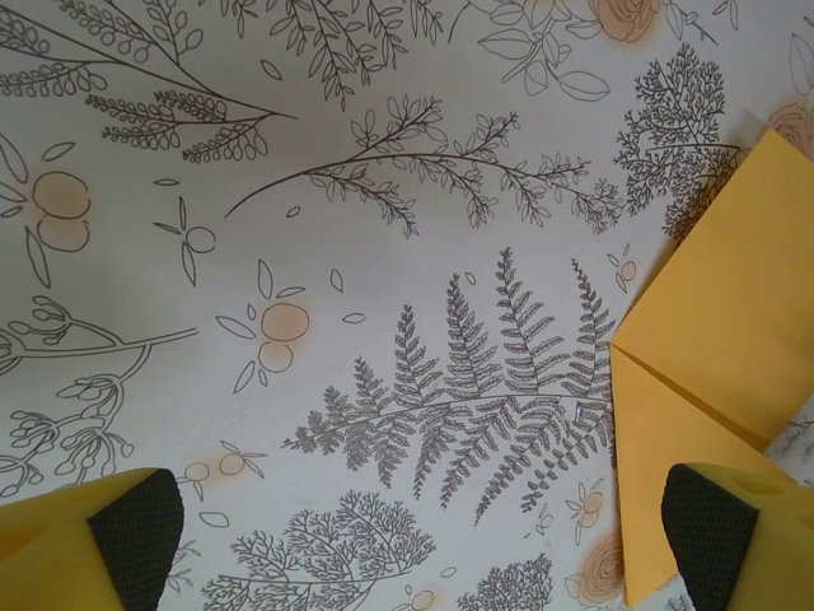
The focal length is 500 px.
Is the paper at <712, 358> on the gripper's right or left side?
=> Right
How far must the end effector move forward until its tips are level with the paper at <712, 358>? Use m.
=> Approximately 0.116 meters
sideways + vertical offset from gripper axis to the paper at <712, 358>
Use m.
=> Right: 0.130 meters and down: 0.043 meters
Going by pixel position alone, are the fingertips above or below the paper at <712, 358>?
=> Below
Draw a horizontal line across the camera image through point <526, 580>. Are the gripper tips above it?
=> Yes
